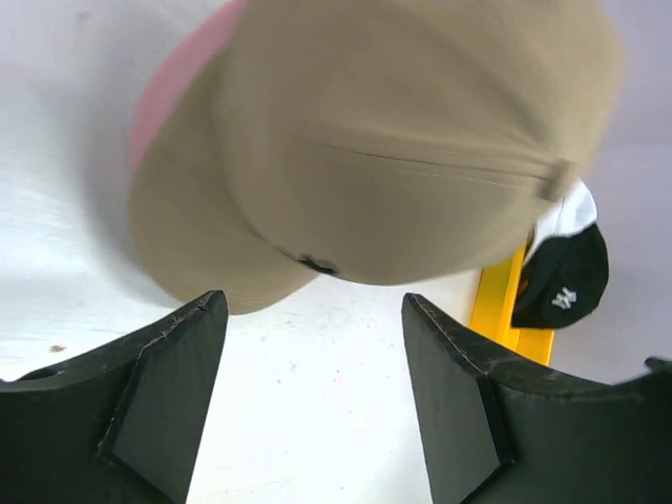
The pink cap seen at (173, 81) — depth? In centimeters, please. 22.6 centimeters.
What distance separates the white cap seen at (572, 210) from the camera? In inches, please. 27.1 inches.
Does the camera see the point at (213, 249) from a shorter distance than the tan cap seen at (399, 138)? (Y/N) N.
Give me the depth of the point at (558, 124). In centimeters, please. 14.5 centimeters.
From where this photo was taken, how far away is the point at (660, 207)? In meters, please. 0.790 meters.
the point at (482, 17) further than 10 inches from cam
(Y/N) N.
